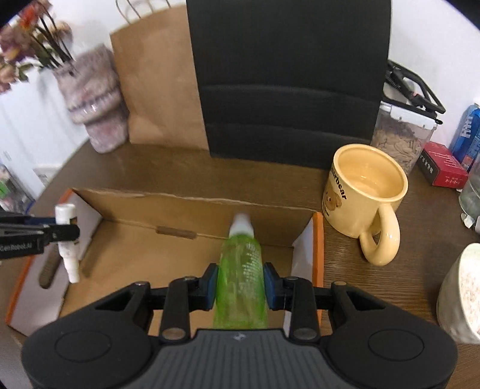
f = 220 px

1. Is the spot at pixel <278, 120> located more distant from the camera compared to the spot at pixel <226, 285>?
Yes
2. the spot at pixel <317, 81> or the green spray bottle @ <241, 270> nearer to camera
The green spray bottle @ <241, 270>
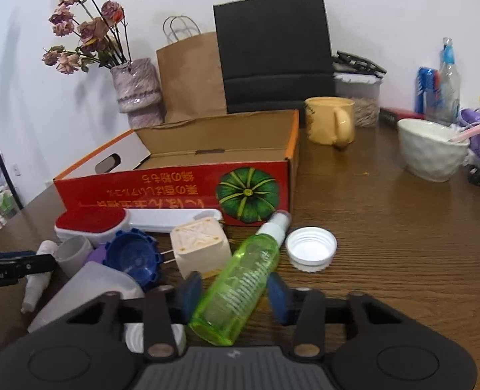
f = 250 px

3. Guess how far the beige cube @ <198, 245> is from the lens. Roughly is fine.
Approx. 19 centimeters
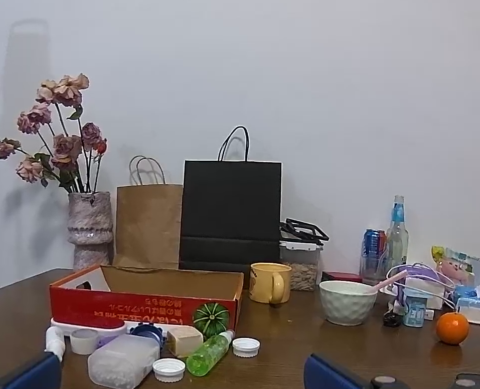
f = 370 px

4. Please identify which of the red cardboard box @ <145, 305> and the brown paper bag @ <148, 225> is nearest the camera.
The red cardboard box
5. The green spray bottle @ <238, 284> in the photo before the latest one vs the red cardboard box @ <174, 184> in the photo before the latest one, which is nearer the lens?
The green spray bottle
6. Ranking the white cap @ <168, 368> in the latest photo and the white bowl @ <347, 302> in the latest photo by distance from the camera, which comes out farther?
The white bowl
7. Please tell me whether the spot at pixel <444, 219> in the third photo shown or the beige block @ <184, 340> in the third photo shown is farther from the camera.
The spot at pixel <444, 219> in the third photo shown
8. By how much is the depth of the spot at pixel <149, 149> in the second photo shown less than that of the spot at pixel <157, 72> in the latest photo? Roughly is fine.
59 centimeters
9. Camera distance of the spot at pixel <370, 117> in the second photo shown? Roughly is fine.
Approx. 51 centimeters
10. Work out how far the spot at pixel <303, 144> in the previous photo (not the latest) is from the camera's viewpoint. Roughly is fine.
Approx. 44 centimeters
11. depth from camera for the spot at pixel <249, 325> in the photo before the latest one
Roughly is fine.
Approx. 15 centimeters
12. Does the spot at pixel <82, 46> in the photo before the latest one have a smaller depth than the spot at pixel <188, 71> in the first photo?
No
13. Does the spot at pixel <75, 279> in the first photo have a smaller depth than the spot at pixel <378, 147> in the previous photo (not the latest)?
Yes
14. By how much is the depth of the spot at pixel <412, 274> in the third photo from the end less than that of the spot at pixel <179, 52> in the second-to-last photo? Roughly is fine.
38 centimeters
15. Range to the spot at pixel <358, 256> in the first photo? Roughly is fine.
Approx. 24 centimeters
